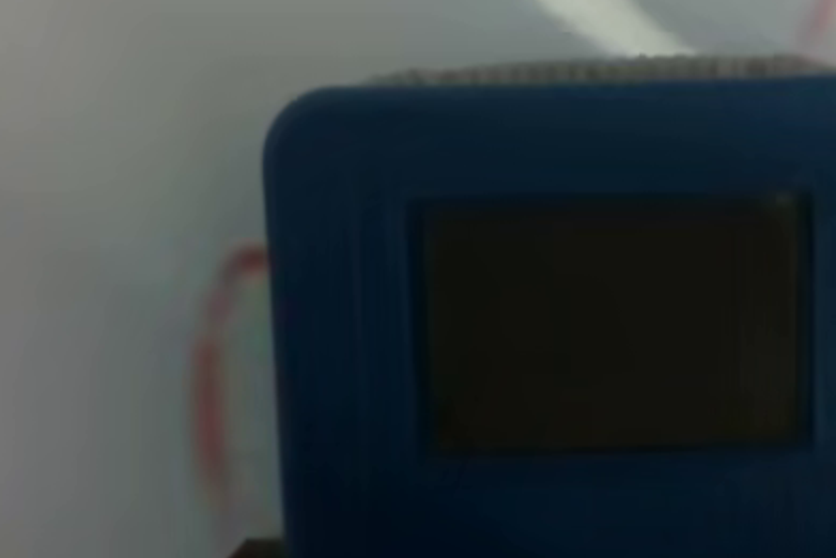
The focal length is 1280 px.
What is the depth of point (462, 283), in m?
0.096
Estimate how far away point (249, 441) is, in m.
0.137
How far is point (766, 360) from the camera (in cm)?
9.7
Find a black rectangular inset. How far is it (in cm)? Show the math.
Position in the image: (601, 323)
Edge pixels: (429, 329), (809, 319)
Span in the image = √((809 − 429)² + (329 − 319)²) = 380 px
True span ≈ 2.9 cm
Depth = focal length × true span ÷ span in the image = 1280 × 2.9 ÷ 380 = 9.8 cm
